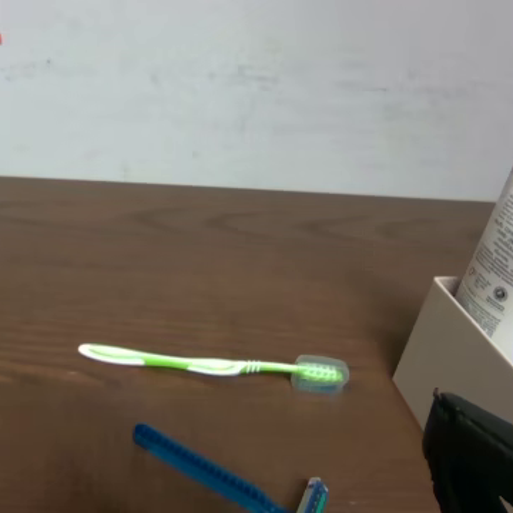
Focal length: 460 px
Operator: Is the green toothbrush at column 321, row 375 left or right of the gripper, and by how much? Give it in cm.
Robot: 8.5 right
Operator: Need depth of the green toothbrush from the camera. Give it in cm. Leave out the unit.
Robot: 31.4
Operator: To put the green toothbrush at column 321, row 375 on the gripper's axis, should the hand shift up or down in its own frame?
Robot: down
